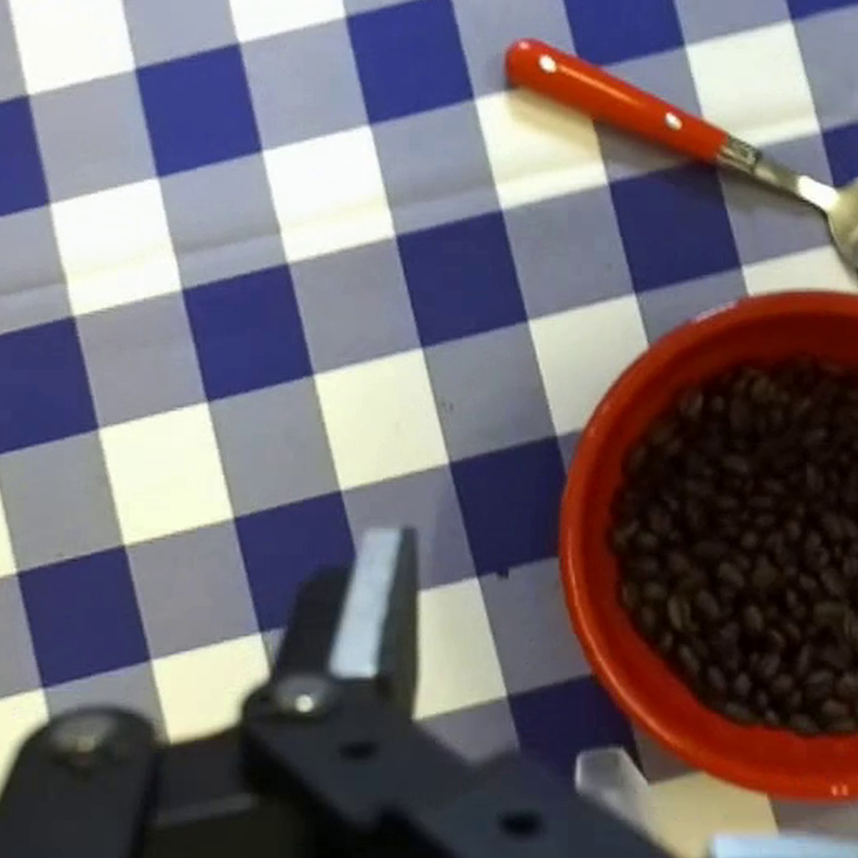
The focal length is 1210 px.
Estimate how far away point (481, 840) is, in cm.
8.9
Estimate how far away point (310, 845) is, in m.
0.112
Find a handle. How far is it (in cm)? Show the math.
Location: (549, 68)
Edges: (507, 54), (725, 146)
Apparent span = √((725 - 507)² + (146 - 54)²) = 237 px
Physical span ≈ 8.7 cm
Depth = focal length · physical span / apparent span = 1210 · 8.7 / 237 = 44.4 cm
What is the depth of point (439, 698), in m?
0.443
